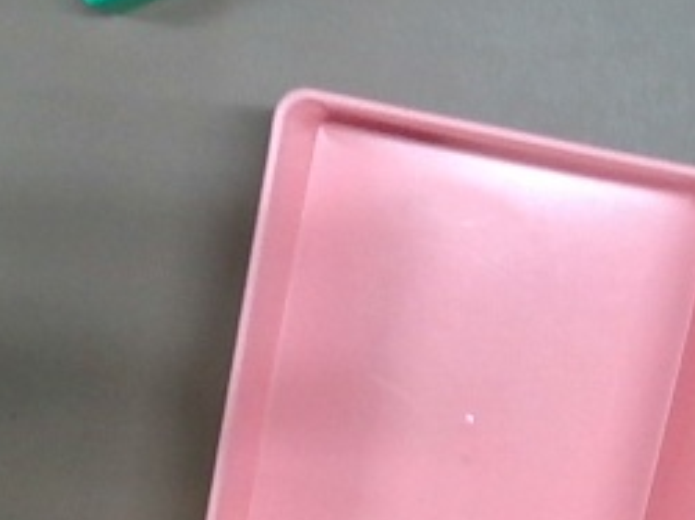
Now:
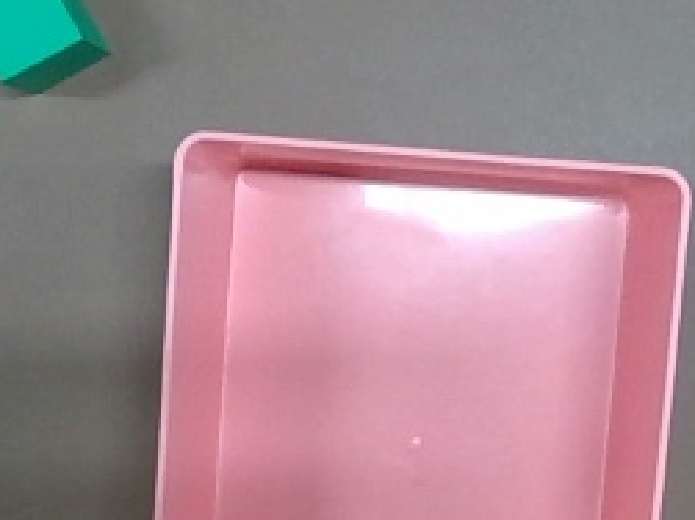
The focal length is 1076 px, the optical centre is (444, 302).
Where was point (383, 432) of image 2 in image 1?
[439, 406]
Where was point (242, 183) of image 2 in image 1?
[323, 137]
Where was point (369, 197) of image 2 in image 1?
[454, 168]
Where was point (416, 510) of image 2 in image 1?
[463, 487]
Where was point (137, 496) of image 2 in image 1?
[180, 443]
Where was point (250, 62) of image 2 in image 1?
[347, 9]
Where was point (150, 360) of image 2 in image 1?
[209, 308]
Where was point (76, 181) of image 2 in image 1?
[149, 113]
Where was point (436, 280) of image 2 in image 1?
[512, 259]
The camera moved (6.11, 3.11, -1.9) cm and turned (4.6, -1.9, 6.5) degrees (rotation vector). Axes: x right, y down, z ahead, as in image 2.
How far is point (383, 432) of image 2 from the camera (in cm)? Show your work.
In image 1: (439, 406)
Lens distortion: small
With the camera's turn undone = (439, 406) rotated by (-4.6, 1.9, -6.5) degrees = (492, 492)
Disparity in x = 492 - 383 = 109 px
Pixels from centre = 492 - 444 = 48 px
Depth = (focal length · move right - pixels from centre · move ahead) / disparity = (1076 · 6.11 - 48 · (-1.9)) / 109 = (6574.36 - (-91.2)) / 109 = 6665.56 / 109 = 61.2 cm
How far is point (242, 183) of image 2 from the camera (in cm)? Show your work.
In image 1: (323, 137)
Lens distortion: small
With the camera's turn undone = (323, 137) rotated by (-4.6, 1.9, -6.5) degrees = (347, 237)
Disparity in x = 347 - 242 = 105 px
Pixels from centre = 347 - 444 = -97 px
Depth = (focal length · move right - pixels from centre · move ahead) / disparity = (1076 · 6.11 - (-97) · (-1.9)) / 105 = (6574.36 - 184.3) / 105 = 6390.06 / 105 = 60.9 cm
